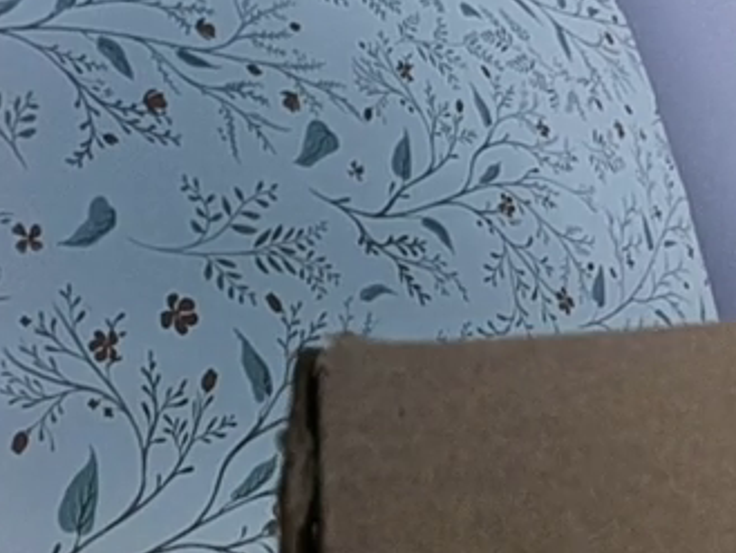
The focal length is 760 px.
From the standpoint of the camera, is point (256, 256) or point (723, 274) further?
point (723, 274)

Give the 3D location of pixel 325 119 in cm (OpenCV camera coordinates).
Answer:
(-2.1, -8.0, 38.3)

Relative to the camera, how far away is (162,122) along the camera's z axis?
0.316 m

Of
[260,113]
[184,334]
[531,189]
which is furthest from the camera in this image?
[531,189]

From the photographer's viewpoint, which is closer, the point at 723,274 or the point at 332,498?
the point at 332,498

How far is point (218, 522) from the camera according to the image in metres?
0.288

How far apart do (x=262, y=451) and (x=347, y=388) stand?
0.257 metres

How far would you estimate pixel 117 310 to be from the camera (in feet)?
0.924

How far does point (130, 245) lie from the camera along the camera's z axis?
29.2cm

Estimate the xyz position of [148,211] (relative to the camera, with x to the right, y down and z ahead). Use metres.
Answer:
(-0.089, -0.026, 0.301)

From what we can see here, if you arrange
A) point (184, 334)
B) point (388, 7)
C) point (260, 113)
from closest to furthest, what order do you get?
point (184, 334), point (260, 113), point (388, 7)

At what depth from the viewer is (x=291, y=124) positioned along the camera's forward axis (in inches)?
14.44

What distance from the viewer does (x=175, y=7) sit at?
1.101 ft

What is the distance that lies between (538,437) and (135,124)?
11.03 inches

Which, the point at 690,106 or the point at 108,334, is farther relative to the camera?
the point at 690,106

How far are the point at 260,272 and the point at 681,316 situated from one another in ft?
1.370

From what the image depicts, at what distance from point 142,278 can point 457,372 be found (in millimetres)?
246

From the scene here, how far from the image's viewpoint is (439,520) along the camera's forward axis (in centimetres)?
5.7

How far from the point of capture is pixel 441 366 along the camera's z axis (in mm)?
68

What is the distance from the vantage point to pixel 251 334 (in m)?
0.321

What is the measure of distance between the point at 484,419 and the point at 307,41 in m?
0.355

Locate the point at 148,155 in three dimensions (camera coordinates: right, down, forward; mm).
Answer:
(-92, -50, 308)

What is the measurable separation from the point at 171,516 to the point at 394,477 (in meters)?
0.241
